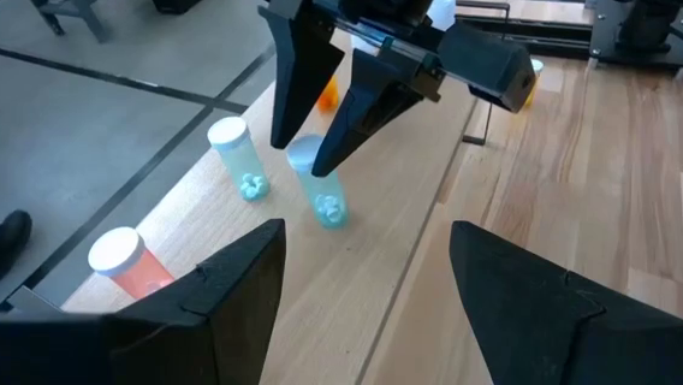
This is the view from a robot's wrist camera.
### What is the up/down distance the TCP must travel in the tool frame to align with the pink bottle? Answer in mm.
I'd say 52 mm down.

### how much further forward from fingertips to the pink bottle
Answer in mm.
Roughly 69 mm.

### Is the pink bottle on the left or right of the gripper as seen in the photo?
Left, judging by the image.

